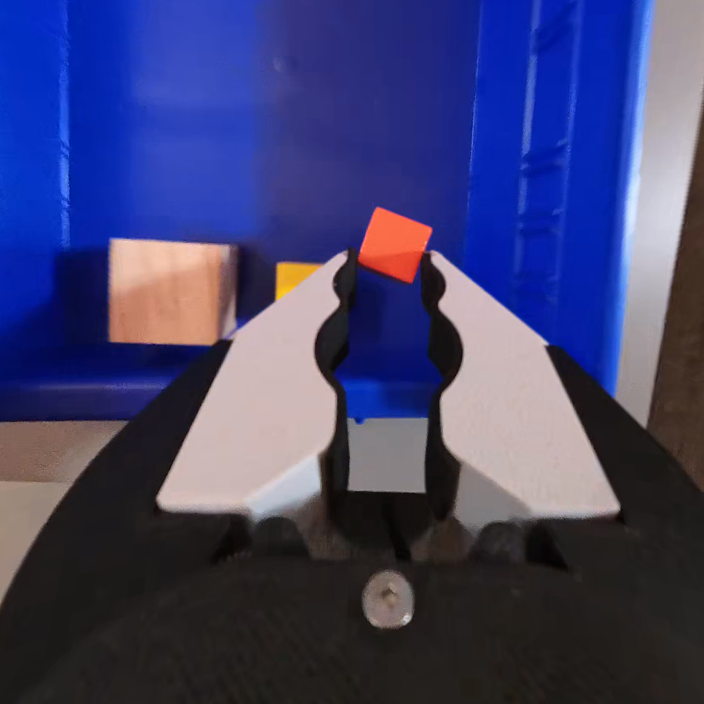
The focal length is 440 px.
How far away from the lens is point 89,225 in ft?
0.663

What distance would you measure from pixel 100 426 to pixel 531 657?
22.2 cm

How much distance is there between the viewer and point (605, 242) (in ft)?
0.397

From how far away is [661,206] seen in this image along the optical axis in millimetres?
217

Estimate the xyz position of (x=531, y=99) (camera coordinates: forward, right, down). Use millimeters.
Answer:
(152, 69, -97)

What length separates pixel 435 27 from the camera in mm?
189

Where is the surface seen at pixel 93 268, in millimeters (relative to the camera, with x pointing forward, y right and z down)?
(207, -114, -40)

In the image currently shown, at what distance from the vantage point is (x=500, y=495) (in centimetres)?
6.7

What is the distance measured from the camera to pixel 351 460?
238mm

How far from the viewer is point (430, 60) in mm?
193

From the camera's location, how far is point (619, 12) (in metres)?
0.108

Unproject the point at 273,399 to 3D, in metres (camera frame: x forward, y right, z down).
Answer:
(0.083, -0.013, 0.008)

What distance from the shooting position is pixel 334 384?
0.087 metres
